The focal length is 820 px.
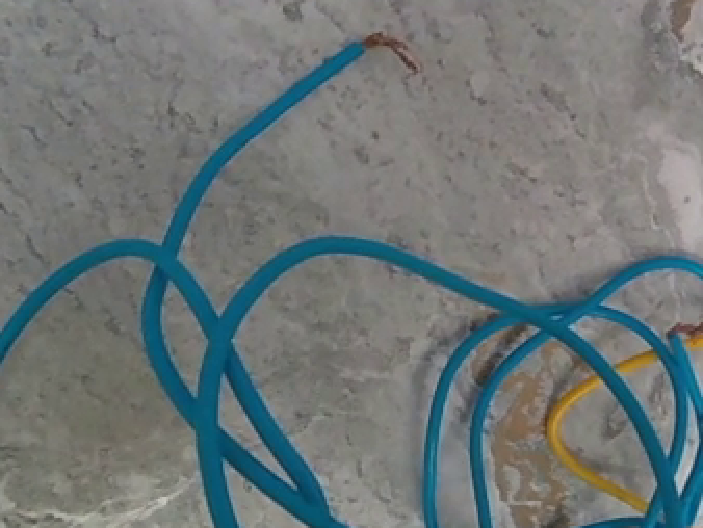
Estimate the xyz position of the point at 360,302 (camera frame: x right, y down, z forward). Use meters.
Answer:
(0.001, 0.005, 0.114)

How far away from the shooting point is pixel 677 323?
131 mm

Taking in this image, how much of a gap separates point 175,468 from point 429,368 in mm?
38

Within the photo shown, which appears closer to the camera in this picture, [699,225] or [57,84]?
[57,84]

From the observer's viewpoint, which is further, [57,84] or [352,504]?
[352,504]

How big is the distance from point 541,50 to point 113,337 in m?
0.07

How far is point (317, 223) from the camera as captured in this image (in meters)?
0.11

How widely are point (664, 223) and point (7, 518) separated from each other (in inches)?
4.06

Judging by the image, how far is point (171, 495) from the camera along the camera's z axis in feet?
0.37

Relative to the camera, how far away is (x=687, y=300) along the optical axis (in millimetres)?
130

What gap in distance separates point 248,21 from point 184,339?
0.04m

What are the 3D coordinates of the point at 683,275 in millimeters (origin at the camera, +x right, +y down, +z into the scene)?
(54, 2, 129)

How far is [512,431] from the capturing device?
0.12m

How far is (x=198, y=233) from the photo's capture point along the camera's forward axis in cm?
10.7

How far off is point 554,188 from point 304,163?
38mm

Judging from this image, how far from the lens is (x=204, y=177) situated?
0.10 meters

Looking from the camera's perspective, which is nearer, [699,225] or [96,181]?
[96,181]

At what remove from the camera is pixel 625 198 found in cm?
12.3

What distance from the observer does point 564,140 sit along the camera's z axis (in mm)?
119

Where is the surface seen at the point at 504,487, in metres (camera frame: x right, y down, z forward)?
(0.024, 0.035, 0.127)
